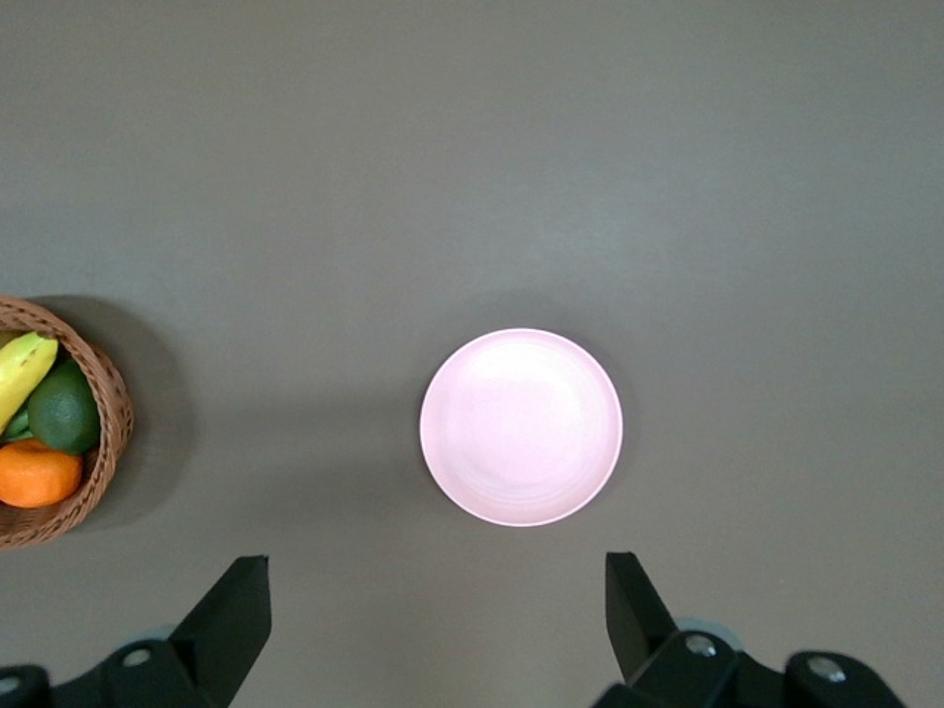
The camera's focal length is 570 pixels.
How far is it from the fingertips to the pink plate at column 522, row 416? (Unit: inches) about 16.5 in
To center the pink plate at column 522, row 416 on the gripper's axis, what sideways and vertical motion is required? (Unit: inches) right: 2.5 in, down: 1.9 in
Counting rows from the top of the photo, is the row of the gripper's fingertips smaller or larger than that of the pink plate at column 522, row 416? larger
